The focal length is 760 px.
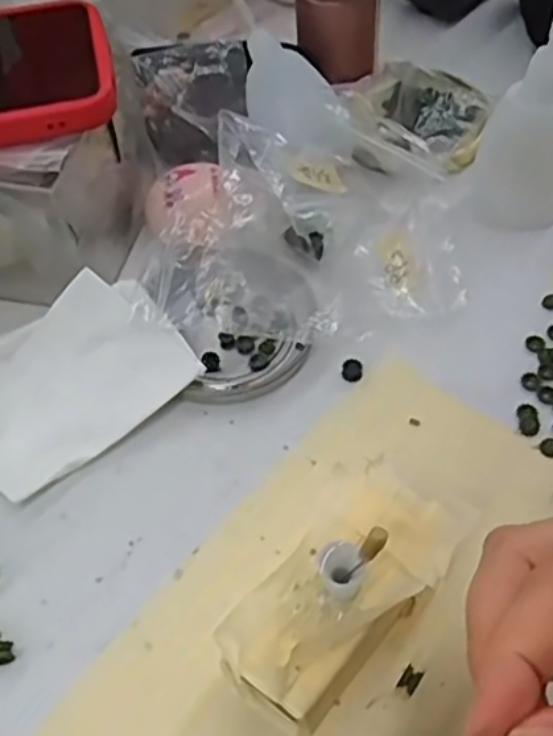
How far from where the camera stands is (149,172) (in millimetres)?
383

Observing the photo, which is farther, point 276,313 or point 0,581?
point 276,313

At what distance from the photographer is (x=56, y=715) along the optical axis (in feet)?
0.803

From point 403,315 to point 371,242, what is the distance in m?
0.048

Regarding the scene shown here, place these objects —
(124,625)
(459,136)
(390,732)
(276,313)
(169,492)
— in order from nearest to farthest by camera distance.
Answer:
(390,732) < (124,625) < (169,492) < (276,313) < (459,136)

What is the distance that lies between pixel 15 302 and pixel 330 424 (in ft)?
0.505

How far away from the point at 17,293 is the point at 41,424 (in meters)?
0.076

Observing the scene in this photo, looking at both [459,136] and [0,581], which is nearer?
[0,581]

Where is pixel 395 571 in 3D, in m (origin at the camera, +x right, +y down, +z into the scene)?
(0.037, 0.063, 0.230)

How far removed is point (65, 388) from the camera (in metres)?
0.309

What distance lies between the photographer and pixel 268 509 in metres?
0.282

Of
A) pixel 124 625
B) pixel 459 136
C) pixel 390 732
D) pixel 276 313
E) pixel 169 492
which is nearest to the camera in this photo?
pixel 390 732

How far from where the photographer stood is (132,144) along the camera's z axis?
14.22 inches

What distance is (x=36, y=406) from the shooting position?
1.001 ft

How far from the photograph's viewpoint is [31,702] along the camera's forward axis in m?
0.248

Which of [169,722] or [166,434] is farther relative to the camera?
[166,434]

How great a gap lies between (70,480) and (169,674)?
0.087m

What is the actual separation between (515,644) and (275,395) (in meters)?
0.166

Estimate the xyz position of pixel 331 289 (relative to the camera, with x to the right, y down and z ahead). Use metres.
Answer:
(0.025, -0.035, 0.337)

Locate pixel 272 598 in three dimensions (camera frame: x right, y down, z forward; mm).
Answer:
(-1, 70, 226)

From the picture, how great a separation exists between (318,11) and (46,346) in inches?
8.87

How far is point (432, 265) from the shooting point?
33.9 centimetres

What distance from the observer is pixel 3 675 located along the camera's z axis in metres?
0.253
